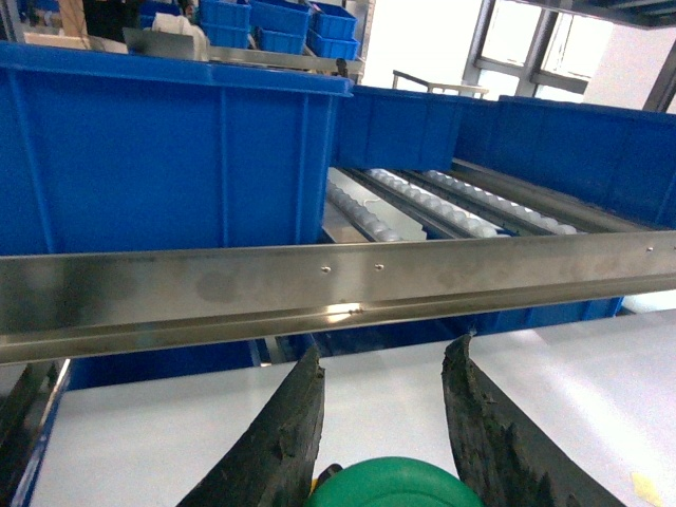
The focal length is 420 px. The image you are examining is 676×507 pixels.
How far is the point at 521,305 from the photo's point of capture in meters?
0.565

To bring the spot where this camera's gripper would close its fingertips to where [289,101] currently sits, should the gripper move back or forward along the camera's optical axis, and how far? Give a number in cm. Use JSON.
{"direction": "forward", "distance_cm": 25.4}

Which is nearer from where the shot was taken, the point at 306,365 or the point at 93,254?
the point at 306,365

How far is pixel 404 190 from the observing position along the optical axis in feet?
2.727

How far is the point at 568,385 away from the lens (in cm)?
57.8

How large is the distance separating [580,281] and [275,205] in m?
0.460

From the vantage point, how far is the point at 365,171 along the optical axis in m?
0.945

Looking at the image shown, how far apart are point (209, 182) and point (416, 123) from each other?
0.663m

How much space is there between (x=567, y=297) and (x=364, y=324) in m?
0.309

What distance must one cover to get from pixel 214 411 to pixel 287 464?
1.388 ft

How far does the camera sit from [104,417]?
423 millimetres

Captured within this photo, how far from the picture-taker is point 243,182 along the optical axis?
14.74 inches

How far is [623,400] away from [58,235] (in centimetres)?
68.0

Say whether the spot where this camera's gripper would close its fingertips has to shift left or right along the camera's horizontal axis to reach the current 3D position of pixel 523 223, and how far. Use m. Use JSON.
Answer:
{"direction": "right", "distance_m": 0.301}

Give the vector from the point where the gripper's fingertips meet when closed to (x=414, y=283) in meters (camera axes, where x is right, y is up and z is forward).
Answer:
(0.071, -0.001, 0.384)

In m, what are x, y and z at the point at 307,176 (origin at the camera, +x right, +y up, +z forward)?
(-0.034, 0.080, 0.395)

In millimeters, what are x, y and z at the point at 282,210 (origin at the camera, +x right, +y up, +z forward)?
(-58, 49, 402)

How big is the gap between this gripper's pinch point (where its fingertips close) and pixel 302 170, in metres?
0.309

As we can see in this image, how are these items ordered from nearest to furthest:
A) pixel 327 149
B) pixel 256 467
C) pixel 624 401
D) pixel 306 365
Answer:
pixel 256 467 < pixel 306 365 < pixel 327 149 < pixel 624 401

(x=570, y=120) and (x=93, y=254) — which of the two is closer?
(x=93, y=254)

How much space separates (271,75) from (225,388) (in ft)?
1.085

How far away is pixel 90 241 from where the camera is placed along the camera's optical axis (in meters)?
0.353

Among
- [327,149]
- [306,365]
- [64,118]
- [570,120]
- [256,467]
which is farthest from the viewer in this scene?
[570,120]

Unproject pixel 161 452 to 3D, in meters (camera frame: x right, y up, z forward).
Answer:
(-0.174, -0.181, 0.403)

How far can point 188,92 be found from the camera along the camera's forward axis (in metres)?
0.323

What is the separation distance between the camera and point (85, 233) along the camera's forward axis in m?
0.349

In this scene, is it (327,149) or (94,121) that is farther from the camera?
(327,149)
